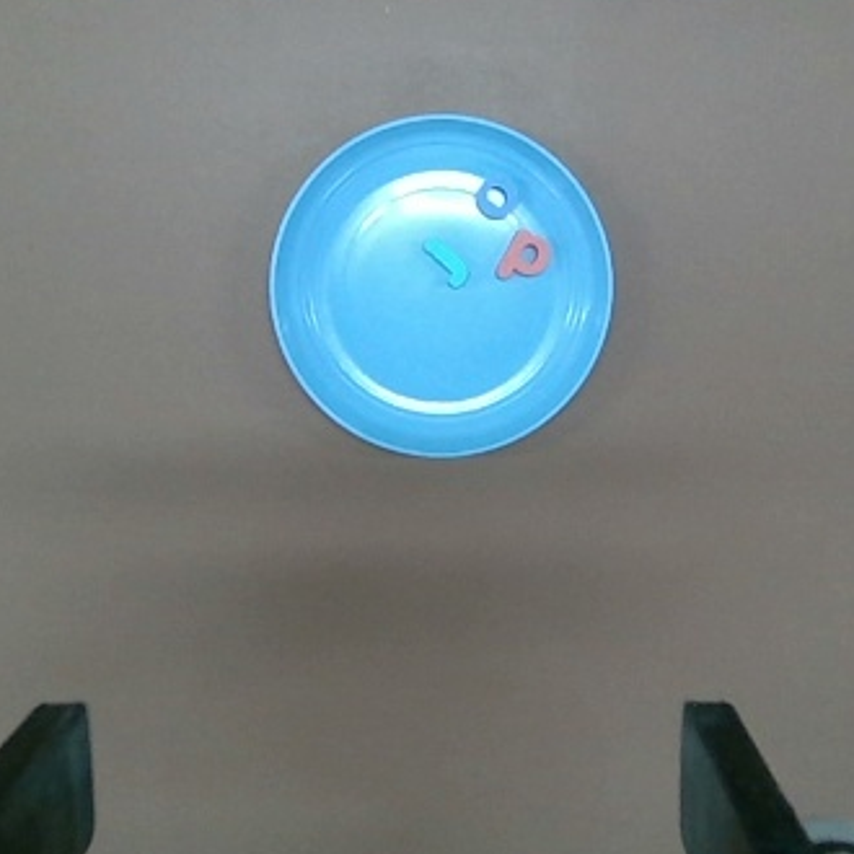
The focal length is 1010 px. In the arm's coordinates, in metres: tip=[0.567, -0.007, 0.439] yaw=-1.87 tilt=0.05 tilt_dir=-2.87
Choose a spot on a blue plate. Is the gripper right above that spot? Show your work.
Blue plate: pixel (441, 257)
Spot straight below the gripper: (415, 354)
Error right in the image ≈ 0.016 m
Error up in the image ≈ 0.056 m
Image right, in the arm's axes = (cos(yaw), sin(yaw)) = (cos(-1.87), sin(-1.87)) = (-0.295, -0.956)
Image up, in the arm's axes = (-sin(yaw), cos(yaw)) = (0.956, -0.295)
Move = error right × image right + error up × image up = 0.016 × (-0.295, -0.956) + 0.056 × (0.956, -0.295) = (0.049, -0.032) m
Target = tip + move = (0.567, -0.007) + (0.049, -0.032) = (0.616, -0.039) m
Distance to move = √(0.049² + (-0.032)²) = 0.059 m
Lined up (within 0.02 m)? 0.059 ≥ 0.02, so no
